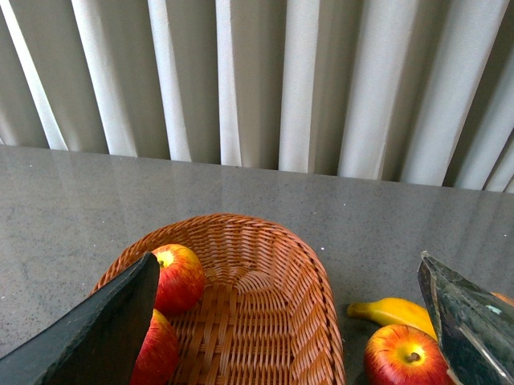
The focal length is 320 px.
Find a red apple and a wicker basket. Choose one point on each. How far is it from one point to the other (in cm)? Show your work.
Red apple: at (181, 286), depth ≈ 31.7 cm
Wicker basket: at (261, 326), depth ≈ 33.7 cm
Offset in the image plane ≈ 9.3 cm
Depth offset = 33.7 - 31.7 = 2.0 cm
Total distance = √(offset in the image plane² + depth offset²) = √(9.3² + 2.0²) = 9.5 cm
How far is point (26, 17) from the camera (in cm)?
59.9
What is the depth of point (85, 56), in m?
0.670
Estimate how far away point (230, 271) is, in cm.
40.9
